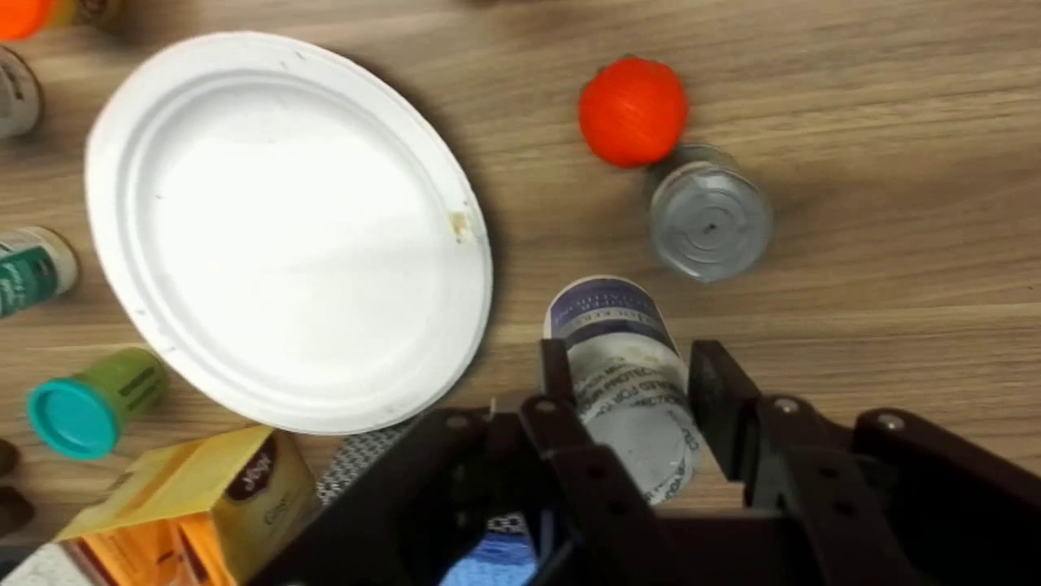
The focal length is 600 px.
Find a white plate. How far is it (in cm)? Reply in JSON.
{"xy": [285, 245], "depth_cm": 32.8}
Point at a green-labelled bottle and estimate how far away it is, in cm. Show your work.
Pixel: (33, 273)
Opposite edges: (39, 226), (39, 303)
Span in pixels = 303 − 226 = 77 px
Actual span ≈ 4.5 cm
Depth = focal length × actual span / span in pixels = 600 × 4.5 / 77 = 35.1 cm
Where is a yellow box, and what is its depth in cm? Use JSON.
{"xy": [261, 500], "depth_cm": 34.2}
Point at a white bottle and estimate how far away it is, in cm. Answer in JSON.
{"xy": [621, 349], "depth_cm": 17.8}
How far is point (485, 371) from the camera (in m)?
0.344
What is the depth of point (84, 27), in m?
0.299
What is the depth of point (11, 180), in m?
0.339
